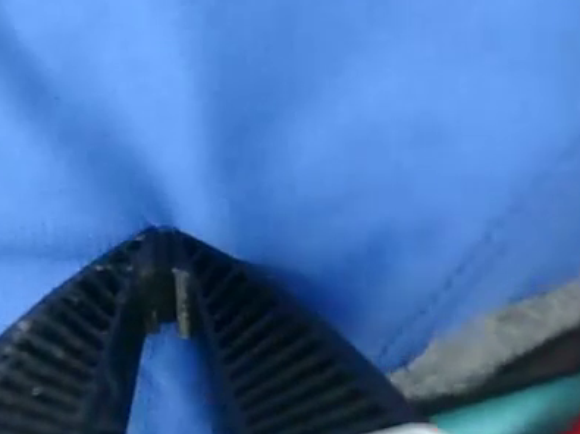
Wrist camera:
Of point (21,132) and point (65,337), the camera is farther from point (21,132).
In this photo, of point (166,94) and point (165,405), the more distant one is point (165,405).
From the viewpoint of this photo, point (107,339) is 3.9 inches away.
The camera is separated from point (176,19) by 4.4 inches.
